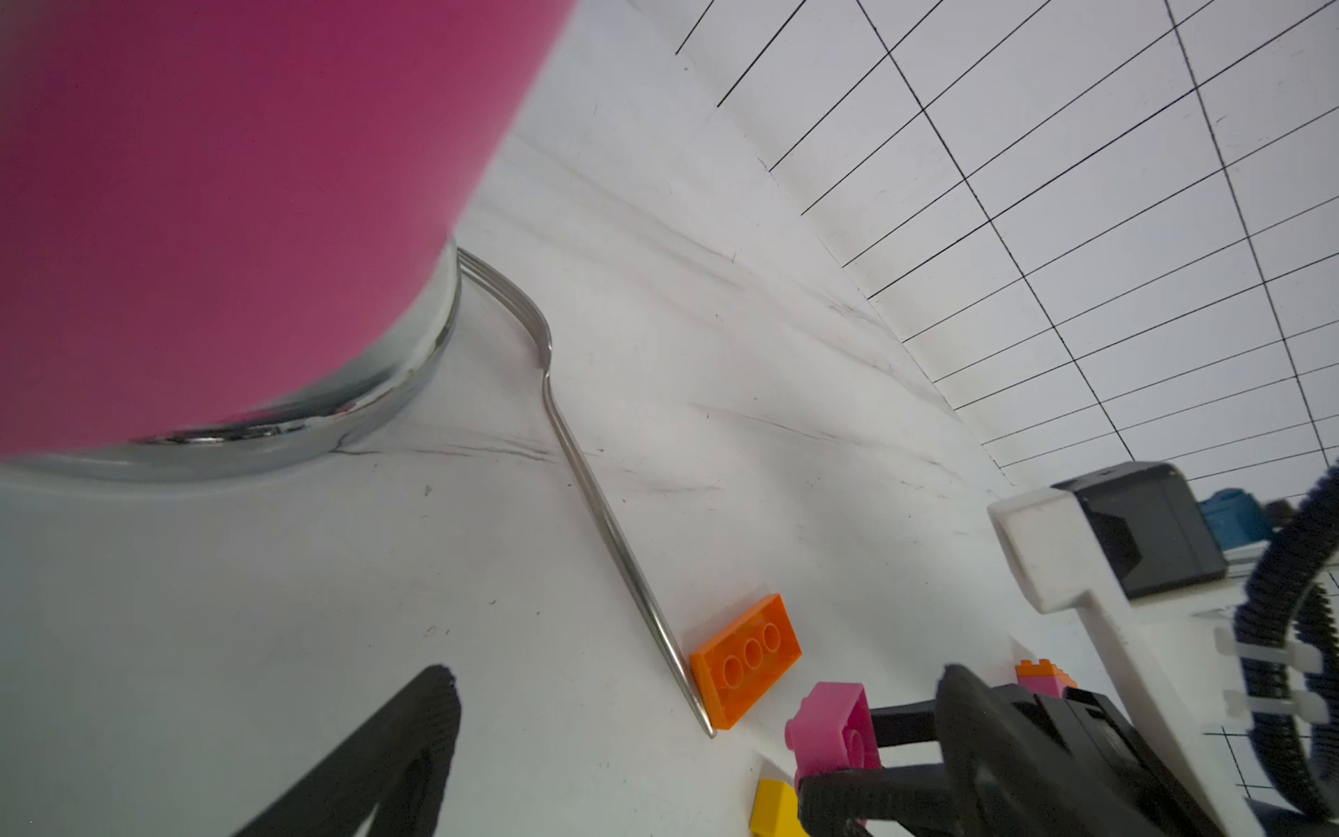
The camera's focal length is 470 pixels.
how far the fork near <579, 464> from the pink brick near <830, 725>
0.132 m.
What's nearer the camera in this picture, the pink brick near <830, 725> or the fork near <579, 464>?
The pink brick.
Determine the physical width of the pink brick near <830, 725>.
0.034 m.
